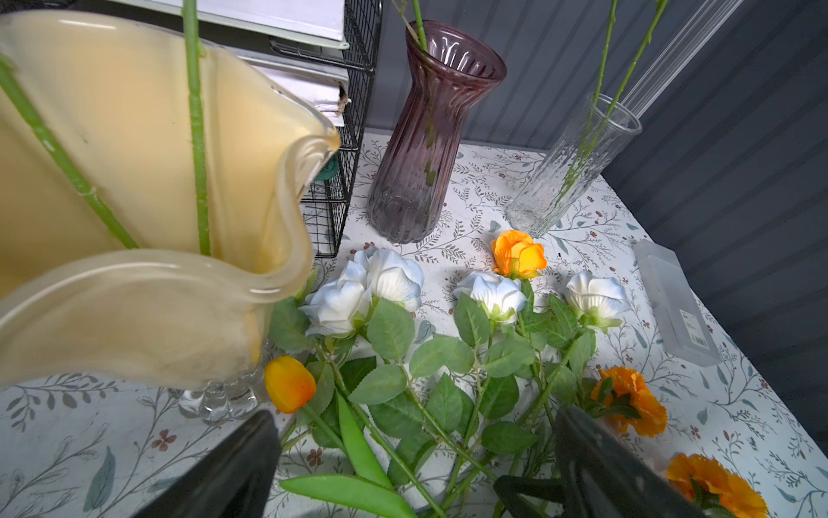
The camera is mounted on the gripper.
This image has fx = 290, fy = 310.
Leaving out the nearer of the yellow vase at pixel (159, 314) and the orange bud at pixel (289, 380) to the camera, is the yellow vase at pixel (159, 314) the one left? no
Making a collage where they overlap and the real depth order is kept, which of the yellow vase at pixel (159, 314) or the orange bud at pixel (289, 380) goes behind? the orange bud
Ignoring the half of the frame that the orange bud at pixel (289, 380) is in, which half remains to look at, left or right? right
